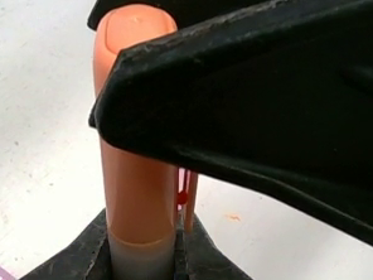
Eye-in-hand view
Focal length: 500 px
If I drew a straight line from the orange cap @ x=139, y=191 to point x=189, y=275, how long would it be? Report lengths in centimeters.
1.8 cm
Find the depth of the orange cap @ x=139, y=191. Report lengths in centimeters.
9.4 cm
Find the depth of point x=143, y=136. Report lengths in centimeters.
7.4 cm
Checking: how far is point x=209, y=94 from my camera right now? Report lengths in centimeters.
6.9 cm
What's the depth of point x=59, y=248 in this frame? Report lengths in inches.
12.7 in
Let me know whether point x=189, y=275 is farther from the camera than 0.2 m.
No
